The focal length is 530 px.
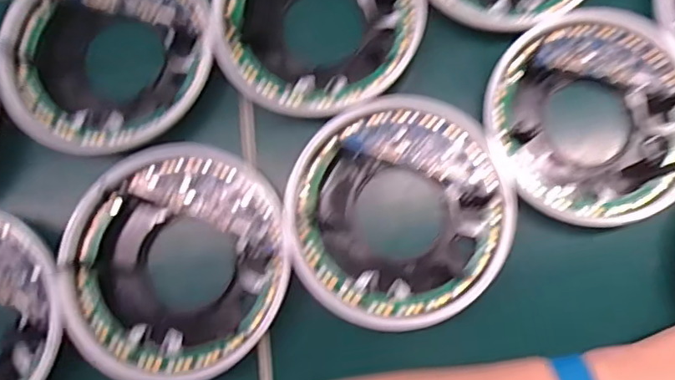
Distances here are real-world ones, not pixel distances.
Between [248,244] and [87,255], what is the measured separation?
0.307 feet

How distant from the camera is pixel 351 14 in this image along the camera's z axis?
36.5 centimetres

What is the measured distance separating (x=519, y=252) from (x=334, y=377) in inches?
5.60

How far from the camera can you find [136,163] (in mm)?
328

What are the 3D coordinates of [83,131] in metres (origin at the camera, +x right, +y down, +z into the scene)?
(-0.157, -0.037, 0.353)

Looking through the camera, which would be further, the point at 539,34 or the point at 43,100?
the point at 43,100

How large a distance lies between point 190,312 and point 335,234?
0.098 metres

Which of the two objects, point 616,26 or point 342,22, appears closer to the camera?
point 616,26

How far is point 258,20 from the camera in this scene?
0.358 m

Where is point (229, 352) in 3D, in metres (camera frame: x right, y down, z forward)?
(-0.061, 0.094, 0.325)

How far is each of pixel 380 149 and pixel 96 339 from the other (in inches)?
7.77

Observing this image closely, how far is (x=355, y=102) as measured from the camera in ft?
1.107

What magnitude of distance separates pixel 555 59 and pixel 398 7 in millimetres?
109

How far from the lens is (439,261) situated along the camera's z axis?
0.330m

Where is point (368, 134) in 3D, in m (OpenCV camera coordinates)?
(0.020, -0.035, 0.335)

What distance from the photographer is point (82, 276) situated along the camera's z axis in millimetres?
338

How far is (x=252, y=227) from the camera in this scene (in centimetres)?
33.4

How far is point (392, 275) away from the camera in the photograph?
32.8 cm

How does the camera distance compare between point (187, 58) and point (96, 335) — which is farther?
point (187, 58)

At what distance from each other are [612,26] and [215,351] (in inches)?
12.45

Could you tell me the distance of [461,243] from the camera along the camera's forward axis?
1.087 feet
